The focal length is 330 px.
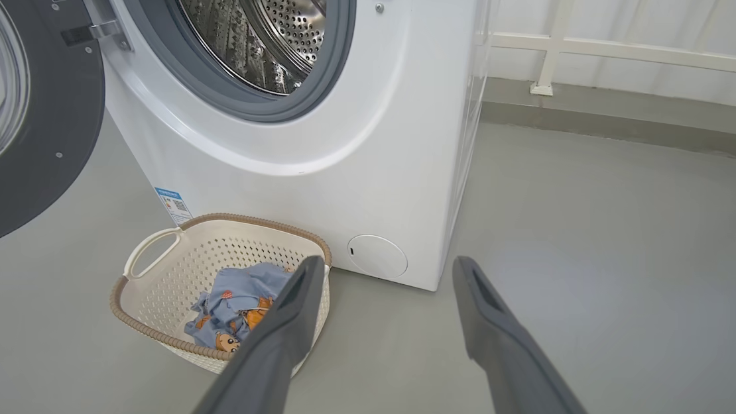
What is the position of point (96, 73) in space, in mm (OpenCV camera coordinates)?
(-348, -172, 426)

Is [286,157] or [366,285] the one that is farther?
[366,285]

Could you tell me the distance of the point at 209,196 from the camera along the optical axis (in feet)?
1.873

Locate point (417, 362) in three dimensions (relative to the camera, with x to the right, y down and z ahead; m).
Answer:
(0.070, 0.220, 0.463)

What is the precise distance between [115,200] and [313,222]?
60.3 centimetres

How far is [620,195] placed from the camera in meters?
0.718

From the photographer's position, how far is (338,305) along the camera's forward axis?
0.541 meters

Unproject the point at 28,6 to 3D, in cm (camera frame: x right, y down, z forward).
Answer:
(-36.7, -21.8, 34.7)

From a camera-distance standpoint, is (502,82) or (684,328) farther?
(502,82)

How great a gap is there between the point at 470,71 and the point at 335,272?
0.400 metres

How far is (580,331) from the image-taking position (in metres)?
0.479

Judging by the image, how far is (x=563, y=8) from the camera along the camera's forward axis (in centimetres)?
87.1

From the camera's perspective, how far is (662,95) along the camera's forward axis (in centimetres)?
96.2

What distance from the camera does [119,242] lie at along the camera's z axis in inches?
27.30

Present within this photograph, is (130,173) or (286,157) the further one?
(130,173)

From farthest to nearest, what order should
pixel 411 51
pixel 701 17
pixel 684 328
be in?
1. pixel 701 17
2. pixel 684 328
3. pixel 411 51

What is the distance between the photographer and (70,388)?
463 mm

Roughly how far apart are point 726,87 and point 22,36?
4.938 ft

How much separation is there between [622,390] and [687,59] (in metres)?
0.923

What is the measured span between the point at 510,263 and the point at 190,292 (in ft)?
1.797

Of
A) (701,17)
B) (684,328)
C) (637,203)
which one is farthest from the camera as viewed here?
(701,17)

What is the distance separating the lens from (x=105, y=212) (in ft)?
2.538

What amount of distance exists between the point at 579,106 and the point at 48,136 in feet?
3.719
